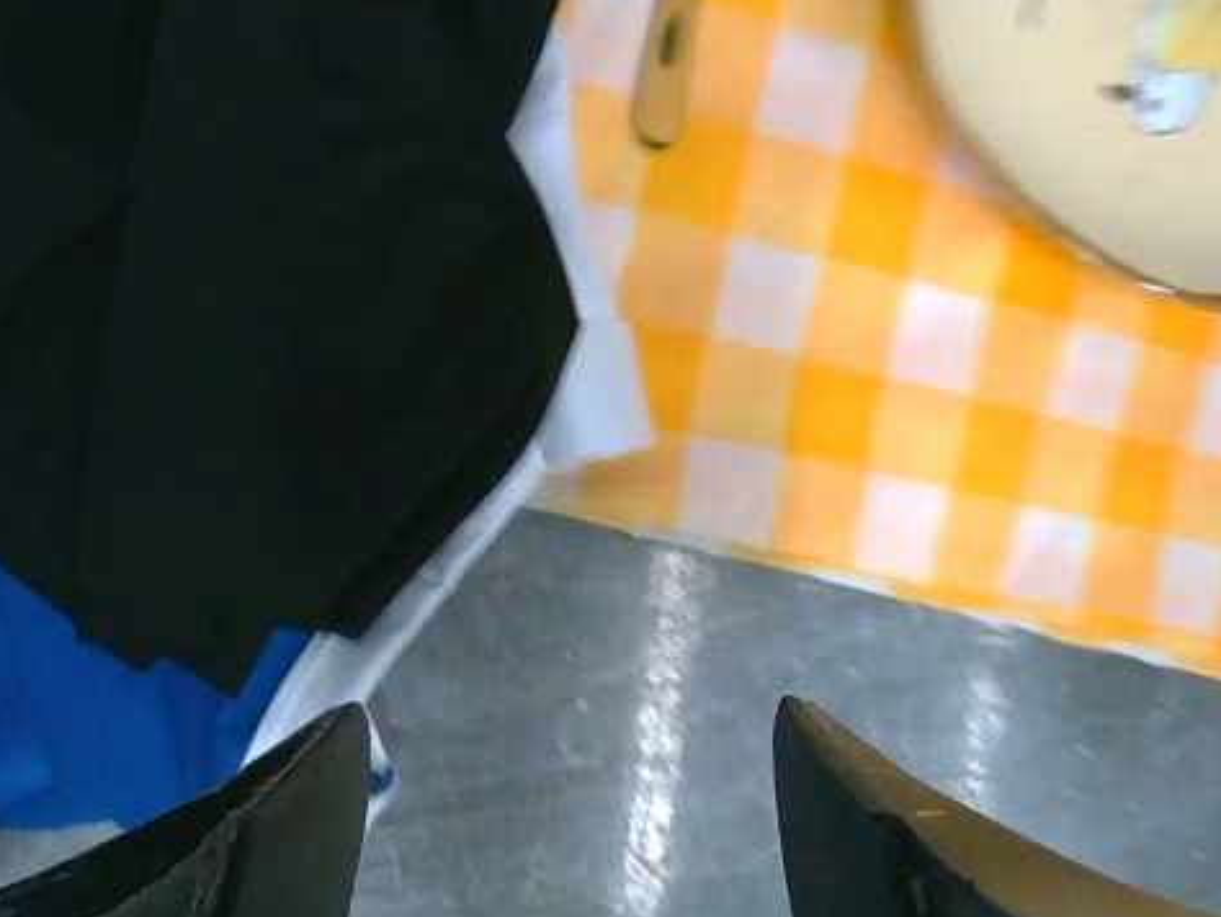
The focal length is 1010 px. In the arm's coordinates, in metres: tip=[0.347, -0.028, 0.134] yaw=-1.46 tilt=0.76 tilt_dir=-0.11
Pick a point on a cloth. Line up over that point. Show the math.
Cloth: at (918, 403)
Going straight down, the gripper lands at: (482, 607)
Gap right in the image ≈ 0.118 m
Gap up in the image ≈ 0.053 m
Image right, in the arm's axes = (cos(yaw), sin(yaw)) = (cos(-1.46), sin(-1.46)) = (0.111, -0.994)
Image up, in the arm's axes = (-sin(yaw), cos(yaw)) = (0.994, 0.111)
Move = gap right × image right + gap up × image up = 0.118 × (0.111, -0.994) + 0.053 × (0.994, 0.111) = (0.066, -0.111) m
New position = tip + move = (0.347, -0.028) + (0.066, -0.111) = (0.413, -0.139) m
Length of the move = √(0.066² + (-0.111)²) = 0.129 m
Lined up before moving (within 0.02 m)? 0.129 ≥ 0.02, so no
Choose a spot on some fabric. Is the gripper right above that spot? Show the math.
Fabric: at (209, 292)
Going straight down, the gripper lands at: (482, 607)
Gap right in the image ≈ -0.057 m
Gap up in the image ≈ 0.071 m
Image right, in the arm's axes = (cos(yaw), sin(yaw)) = (cos(-1.46), sin(-1.46)) = (0.111, -0.994)
Image up, in the arm's axes = (-sin(yaw), cos(yaw)) = (0.994, 0.111)
Move = gap right × image right + gap up × image up = -0.057 × (0.111, -0.994) + 0.071 × (0.994, 0.111) = (0.064, 0.065) m
New position = tip + move = (0.347, -0.028) + (0.064, 0.065) = (0.411, 0.037) m
Length of the move = √(0.064² + 0.065²) = 0.091 m
Lined up (within 0.02 m)? 0.091 ≥ 0.02, so no
